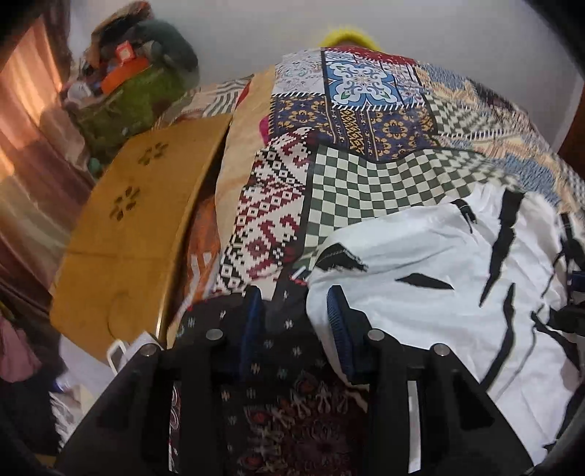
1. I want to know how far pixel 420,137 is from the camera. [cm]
Approximately 28.2 cm.
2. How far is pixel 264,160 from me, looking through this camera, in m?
Approximately 0.258 m.
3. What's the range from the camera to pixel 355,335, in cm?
Approximately 8.0 cm.
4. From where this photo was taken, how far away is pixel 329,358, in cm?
Approximately 11.3 cm.
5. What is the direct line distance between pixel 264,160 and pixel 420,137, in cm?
Approximately 24.0 cm.
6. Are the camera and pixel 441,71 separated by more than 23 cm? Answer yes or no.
Yes.
